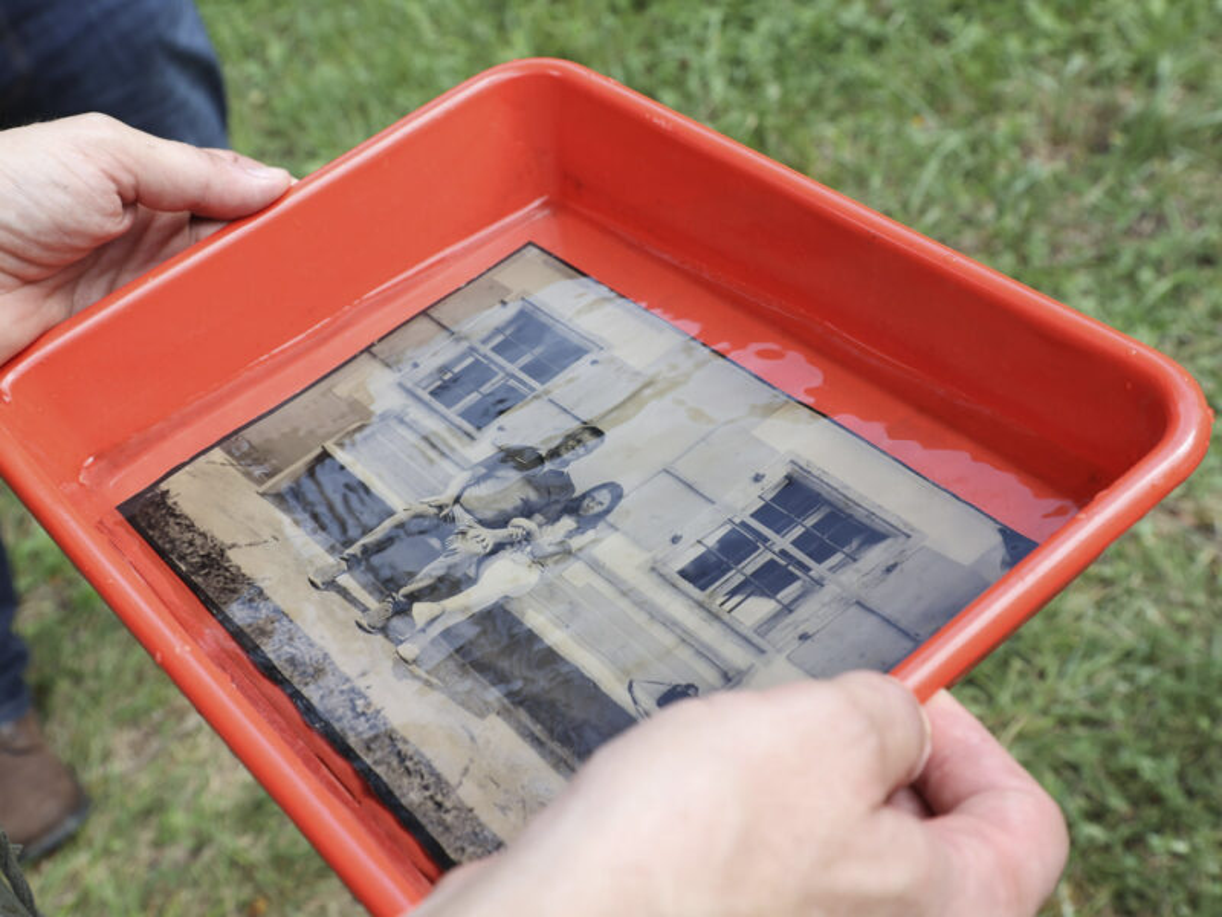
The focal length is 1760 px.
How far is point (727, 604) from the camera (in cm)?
43.5
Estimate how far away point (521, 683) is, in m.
0.428
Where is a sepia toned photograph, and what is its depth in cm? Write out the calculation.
Pixel: (549, 546)
Edge pixels: (164, 558), (1025, 540)
Apparent size = √((1025 − 164)² + (558 − 540)²) = 861 px
Actual size ≈ 22.0 cm
Distance = focal length × actual size ÷ apparent size = 1760 × 22.0 ÷ 861 = 45.0 cm
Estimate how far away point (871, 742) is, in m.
0.367
